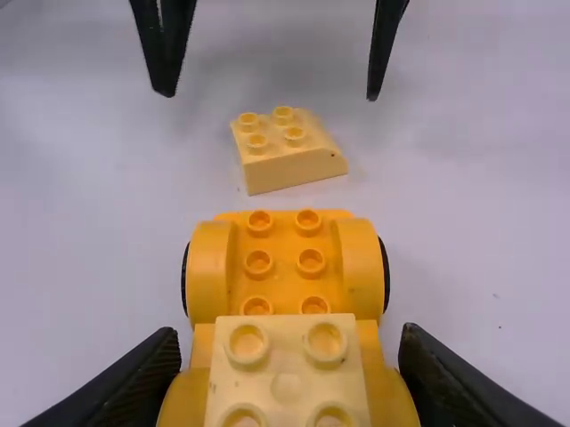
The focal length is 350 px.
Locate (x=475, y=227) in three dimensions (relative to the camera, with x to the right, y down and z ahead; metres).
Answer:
(0.077, 0.004, 0.141)

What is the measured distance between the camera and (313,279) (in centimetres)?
10.1

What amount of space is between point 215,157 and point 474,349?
0.134 m

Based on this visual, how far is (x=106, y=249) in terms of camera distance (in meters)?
0.138

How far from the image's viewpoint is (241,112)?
0.197 m

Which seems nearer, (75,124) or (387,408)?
(387,408)

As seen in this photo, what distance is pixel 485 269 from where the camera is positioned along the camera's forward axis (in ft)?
0.422

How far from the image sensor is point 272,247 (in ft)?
0.359

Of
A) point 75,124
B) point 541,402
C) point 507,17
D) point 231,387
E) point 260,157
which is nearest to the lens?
point 231,387

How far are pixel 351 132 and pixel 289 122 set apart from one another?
4.1cm

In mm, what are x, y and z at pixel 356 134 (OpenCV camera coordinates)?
(37, -43, 181)

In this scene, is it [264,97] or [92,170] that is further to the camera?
[264,97]

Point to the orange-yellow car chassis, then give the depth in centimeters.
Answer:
(285, 239), 11.1 centimeters

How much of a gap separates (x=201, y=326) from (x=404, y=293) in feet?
0.234

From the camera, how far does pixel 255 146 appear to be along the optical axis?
14.5 cm

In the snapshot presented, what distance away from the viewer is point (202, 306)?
9.3 centimetres

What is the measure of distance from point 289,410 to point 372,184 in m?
0.112

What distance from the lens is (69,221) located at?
14.8 centimetres
